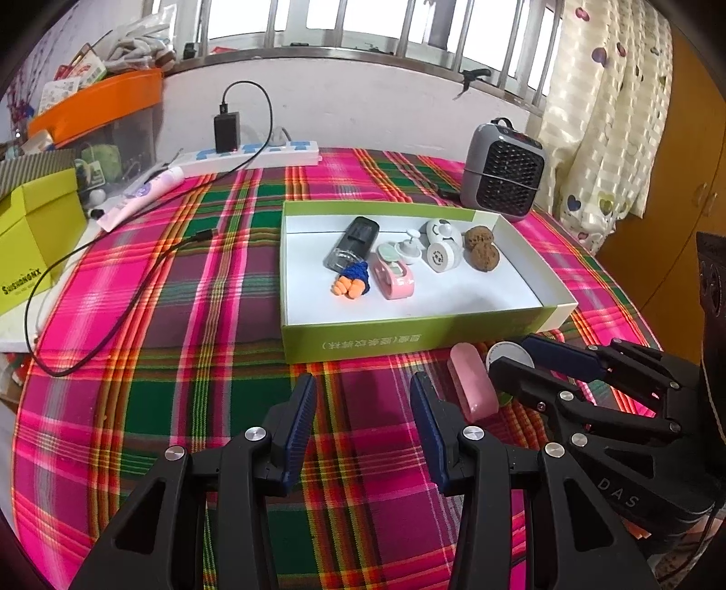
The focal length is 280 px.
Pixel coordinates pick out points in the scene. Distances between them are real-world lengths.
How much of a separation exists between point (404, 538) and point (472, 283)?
0.21 meters

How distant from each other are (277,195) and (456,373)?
0.28 m

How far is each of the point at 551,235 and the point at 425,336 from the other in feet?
1.19

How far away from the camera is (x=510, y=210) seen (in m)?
0.33

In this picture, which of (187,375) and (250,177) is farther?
(250,177)

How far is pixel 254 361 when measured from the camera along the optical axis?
161mm

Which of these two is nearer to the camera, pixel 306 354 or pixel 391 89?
pixel 306 354

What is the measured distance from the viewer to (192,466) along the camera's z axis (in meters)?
0.06

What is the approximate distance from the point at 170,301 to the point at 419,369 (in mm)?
193

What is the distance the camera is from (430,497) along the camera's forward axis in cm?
11.9

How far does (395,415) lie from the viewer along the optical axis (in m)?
0.15

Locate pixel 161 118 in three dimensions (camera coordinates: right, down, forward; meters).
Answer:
(-0.425, -0.401, 0.368)

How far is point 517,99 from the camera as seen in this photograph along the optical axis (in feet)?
1.62

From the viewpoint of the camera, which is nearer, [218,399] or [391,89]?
[218,399]

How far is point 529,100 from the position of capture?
1.689ft

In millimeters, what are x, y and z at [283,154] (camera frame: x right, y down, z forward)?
(-122, -238, 372)

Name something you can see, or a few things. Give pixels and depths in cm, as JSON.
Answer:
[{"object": "green-and-white box lid", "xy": [409, 338], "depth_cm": 16.5}, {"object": "pink clip", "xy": [395, 272], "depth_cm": 20.7}, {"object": "grey fan heater", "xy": [502, 175], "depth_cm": 30.1}, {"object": "black case", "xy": [352, 243], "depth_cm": 21.7}, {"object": "power strip", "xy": [248, 150], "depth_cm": 36.8}, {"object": "pink case", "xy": [472, 384], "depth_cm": 14.8}]

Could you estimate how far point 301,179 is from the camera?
1.150 feet
